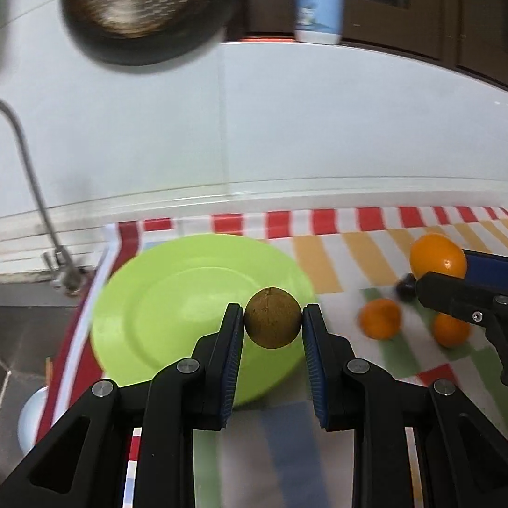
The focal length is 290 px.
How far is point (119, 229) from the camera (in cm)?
35.7
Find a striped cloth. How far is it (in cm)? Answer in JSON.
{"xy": [336, 268], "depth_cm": 33.1}
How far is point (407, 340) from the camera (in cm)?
24.2
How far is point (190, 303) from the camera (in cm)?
27.7
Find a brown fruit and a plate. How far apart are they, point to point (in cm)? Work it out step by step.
Brown fruit: at (274, 317), depth ≈ 11.9 cm
Plate: at (163, 296), depth ≈ 28.2 cm
Difference in the image plane ≈ 11.7 cm
Depth difference = 28.2 − 11.9 = 16.3 cm
Straight-line distance = √(difference in the image plane² + depth difference²) = √(11.7² + 16.3²) = 20.1 cm
